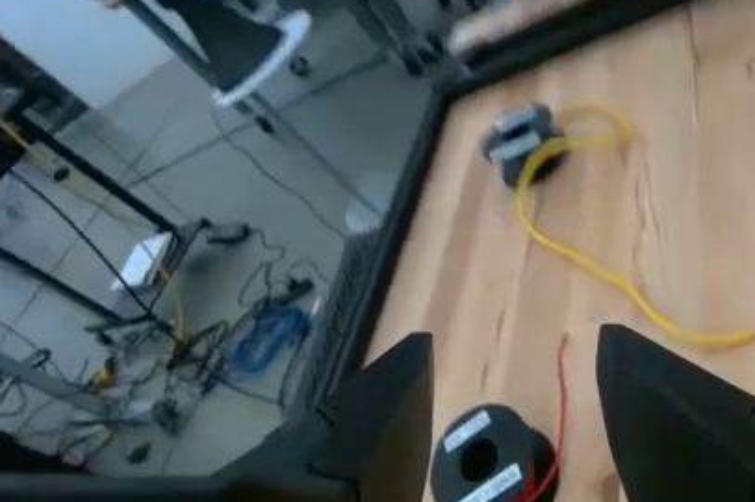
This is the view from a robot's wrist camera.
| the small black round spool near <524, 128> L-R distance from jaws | Right by 1.5 inches |
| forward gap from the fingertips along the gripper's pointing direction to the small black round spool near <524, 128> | 16.6 inches |
